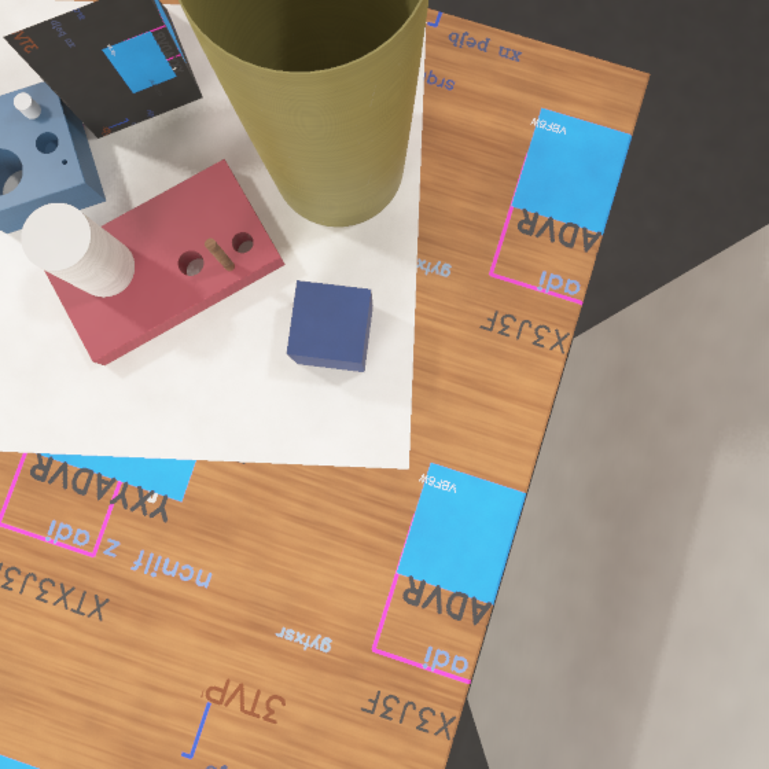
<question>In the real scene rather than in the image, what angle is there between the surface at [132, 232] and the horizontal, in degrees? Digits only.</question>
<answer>0</answer>
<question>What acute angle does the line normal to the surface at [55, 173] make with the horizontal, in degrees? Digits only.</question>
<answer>90</answer>
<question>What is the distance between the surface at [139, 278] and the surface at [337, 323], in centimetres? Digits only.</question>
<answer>15.3</answer>
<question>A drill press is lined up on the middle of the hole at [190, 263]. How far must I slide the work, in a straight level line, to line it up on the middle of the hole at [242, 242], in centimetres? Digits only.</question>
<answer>4.0</answer>
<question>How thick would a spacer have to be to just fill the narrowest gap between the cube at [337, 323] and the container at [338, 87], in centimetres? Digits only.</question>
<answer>5.4</answer>
